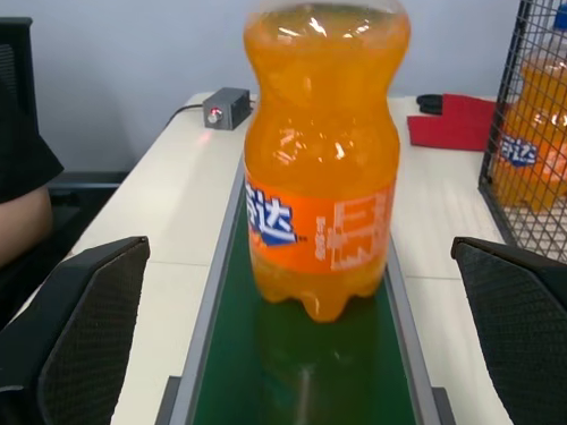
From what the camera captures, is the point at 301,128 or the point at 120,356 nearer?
the point at 120,356

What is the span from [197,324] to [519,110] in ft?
1.02

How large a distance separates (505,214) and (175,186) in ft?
1.02

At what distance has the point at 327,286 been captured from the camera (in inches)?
7.74

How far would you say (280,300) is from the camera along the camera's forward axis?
0.21 metres

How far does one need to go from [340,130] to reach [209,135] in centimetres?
40.7

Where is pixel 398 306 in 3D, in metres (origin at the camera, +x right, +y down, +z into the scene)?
(0.053, 0.044, 0.210)

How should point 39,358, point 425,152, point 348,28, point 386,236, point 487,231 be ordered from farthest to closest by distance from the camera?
point 425,152, point 487,231, point 386,236, point 348,28, point 39,358

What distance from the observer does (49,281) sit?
0.07 metres

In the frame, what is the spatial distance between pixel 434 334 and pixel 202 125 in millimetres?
414

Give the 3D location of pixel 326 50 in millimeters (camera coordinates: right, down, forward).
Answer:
(15, -57, 157)

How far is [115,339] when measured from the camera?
7.9 centimetres

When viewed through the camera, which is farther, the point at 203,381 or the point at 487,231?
the point at 487,231

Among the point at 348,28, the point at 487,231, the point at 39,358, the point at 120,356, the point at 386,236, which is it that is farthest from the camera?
the point at 487,231

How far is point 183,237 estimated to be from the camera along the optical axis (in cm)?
38.6

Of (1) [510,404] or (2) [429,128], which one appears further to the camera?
(2) [429,128]

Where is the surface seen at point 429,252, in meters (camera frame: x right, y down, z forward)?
(0.116, 0.032, 0.364)

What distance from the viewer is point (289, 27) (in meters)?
0.16

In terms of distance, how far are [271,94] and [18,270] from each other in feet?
1.41

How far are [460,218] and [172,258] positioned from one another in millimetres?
250

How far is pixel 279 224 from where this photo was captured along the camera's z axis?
0.19 m

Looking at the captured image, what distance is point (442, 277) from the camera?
1.112ft

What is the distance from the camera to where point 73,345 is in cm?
6.2
